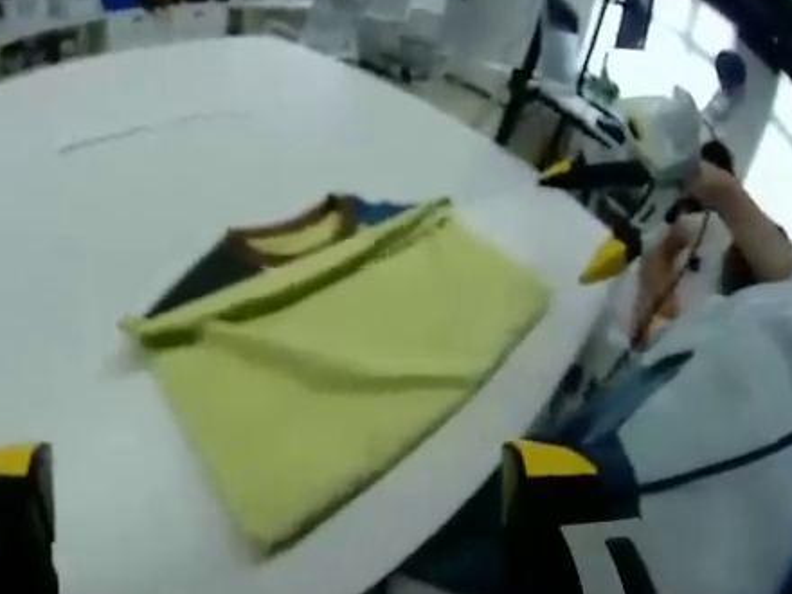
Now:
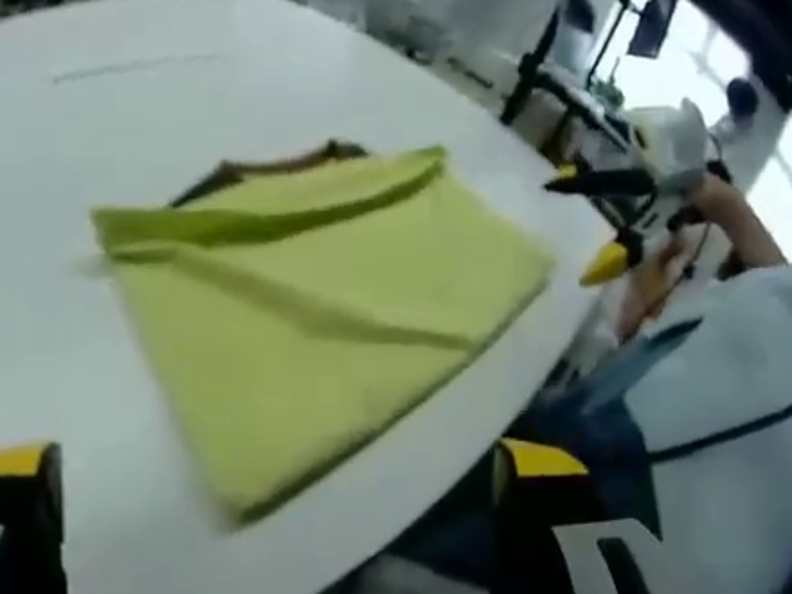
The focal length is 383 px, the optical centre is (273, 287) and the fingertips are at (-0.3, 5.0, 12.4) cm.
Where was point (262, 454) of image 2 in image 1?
[281, 497]
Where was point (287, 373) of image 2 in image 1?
[299, 428]
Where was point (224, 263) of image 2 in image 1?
[237, 336]
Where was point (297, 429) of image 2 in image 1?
[311, 474]
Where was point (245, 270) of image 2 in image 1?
[257, 340]
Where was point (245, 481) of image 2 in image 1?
[266, 520]
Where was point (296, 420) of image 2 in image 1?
[309, 467]
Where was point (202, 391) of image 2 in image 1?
[226, 450]
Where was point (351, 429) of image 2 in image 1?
[357, 470]
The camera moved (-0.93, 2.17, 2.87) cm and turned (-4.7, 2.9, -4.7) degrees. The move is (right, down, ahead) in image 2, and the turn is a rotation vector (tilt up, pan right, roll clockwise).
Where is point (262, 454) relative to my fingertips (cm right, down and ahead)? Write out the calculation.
In image 1: (281, 497)
Lens distortion: large, but it has little effect on this depth
Corrected for the turn = (281, 497) rotated by (4.7, -2.9, 4.7) degrees = (246, 457)
Parallax in x = 246 - 262 = -16 px
Pixels from centre = 246 - 273 = -27 px
Depth = (focal length * move right - pixels from centre * move ahead) / parallax = (383 * (-0.93) - (-27) * 2.87) / (-16) = (-356.19 - (-77.49)) / (-16) = -278.7 / (-16) = 17.4 cm
Right of the camera: about -0.5 cm
Down from the camera: about 8.1 cm
From the fingertips = (right, down, depth) - fingertips = (-0.5, 8.1, 17.4) - (-0.3, 5.0, 12.4) = (-0.2, 3.1, 5.0) cm
If I closed now, would that point be between the fingertips? no
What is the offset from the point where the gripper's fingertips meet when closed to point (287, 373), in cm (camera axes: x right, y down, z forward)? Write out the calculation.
In image 1: (299, 428)
Lens distortion: too large to triangulate
Depth: about 19.9 cm
Right of the camera = (x - centre x) * depth / focal length = (287 - 273) * 19.9 / 383 = 0.7 cm
Down from the camera = (y - centre y) * depth / focal length = (373 - 287) * 19.9 / 383 = 4.5 cm
From the fingertips = (right, down, depth) - fingertips = (0.7, 4.5, 19.9) - (-0.3, 5.0, 12.4) = (1.0, -0.5, 7.5) cm
If I closed now, would that point be between the fingertips? no
